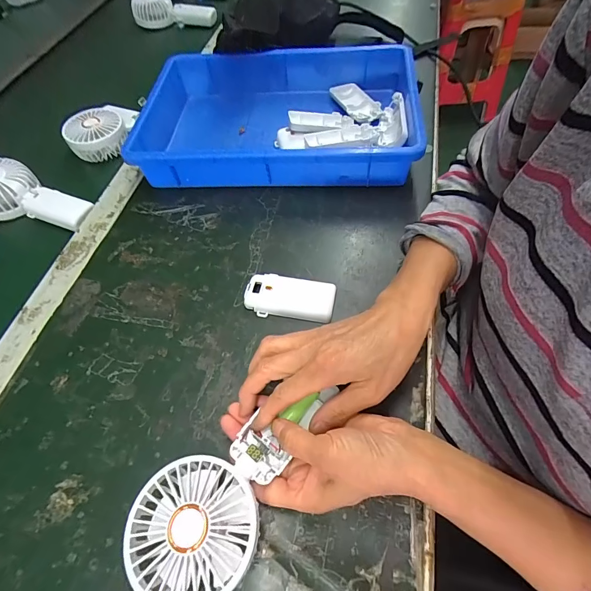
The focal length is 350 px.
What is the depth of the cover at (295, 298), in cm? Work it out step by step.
Edge pixels: (244, 292), (334, 305)
True size ≈ 9.5 cm
Size in the image = √((334 - 244)² + (305 - 292)²) = 91 px
Depth = focal length · true size / size in the image = 350 · 9.5 / 91 = 36.5 cm
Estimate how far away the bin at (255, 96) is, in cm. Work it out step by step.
Edge pixels: (124, 143), (425, 130)
True size ≈ 41.6 cm
Size in the image = √((425 - 124)² + (143 - 130)²) = 301 px
Depth = focal length · true size / size in the image = 350 · 41.6 / 301 = 48.4 cm
